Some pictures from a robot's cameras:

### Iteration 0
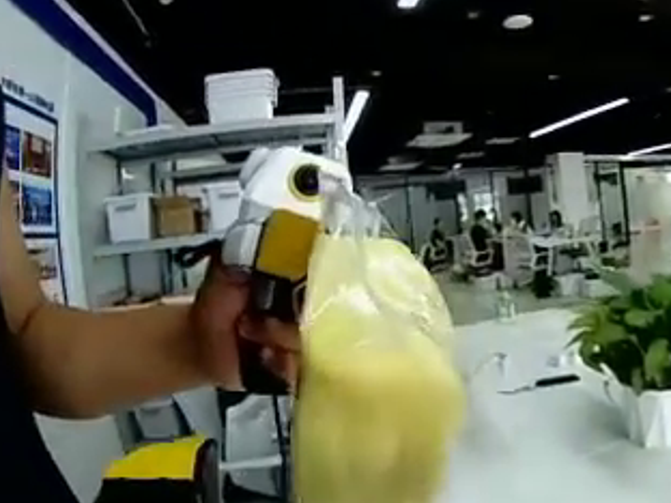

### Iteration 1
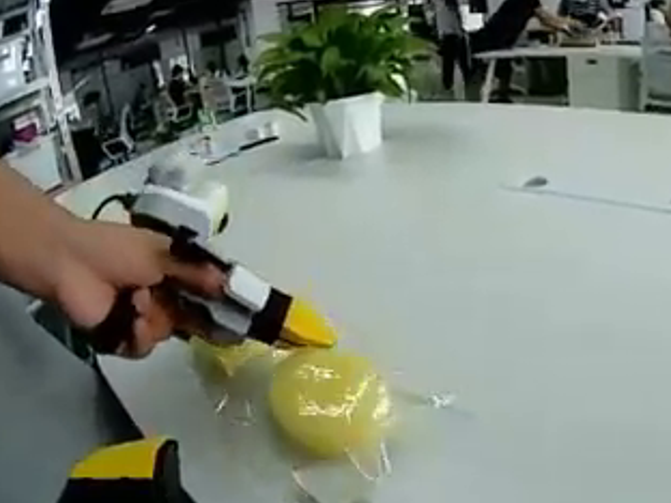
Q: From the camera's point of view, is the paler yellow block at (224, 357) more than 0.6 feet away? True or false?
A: True.
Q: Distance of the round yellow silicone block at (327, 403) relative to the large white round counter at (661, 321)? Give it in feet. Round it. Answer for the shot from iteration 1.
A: 1
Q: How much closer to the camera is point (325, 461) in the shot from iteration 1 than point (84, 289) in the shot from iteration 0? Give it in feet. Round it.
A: 6
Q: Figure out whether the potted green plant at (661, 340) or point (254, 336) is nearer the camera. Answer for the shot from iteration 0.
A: point (254, 336)
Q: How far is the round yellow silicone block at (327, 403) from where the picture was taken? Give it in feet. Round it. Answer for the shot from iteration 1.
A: 1
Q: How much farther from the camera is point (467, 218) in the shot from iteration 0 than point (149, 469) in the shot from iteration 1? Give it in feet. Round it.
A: 19
